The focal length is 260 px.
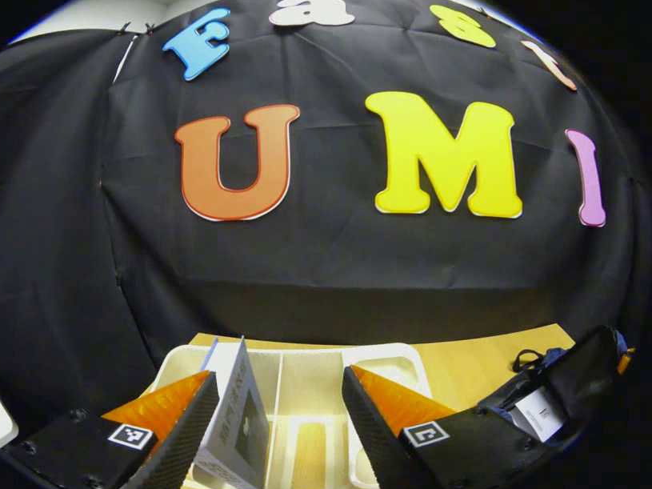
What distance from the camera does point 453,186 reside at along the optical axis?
471mm

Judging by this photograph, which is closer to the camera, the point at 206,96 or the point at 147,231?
the point at 206,96

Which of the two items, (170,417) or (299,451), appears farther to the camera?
(299,451)

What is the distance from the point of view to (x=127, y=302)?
1.912 ft

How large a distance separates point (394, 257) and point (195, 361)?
426mm

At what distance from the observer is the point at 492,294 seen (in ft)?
1.630

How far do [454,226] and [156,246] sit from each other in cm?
71.0

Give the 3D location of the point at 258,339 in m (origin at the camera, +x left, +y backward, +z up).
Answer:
(0.170, -0.602, -0.283)

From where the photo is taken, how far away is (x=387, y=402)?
0.093 m

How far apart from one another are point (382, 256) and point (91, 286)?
0.782 m

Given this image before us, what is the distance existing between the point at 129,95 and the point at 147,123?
7.04 inches

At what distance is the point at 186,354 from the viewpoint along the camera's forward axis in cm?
28.0

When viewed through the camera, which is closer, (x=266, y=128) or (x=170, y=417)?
(x=170, y=417)

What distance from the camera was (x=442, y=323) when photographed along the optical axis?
1.754 ft

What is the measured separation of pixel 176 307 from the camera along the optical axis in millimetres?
598

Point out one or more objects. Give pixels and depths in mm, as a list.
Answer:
- bookshelf (298, 373): 300 mm

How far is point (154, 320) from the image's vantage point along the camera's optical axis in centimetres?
60.8

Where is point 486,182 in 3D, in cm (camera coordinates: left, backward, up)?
(-35.0, -45.2, 15.4)
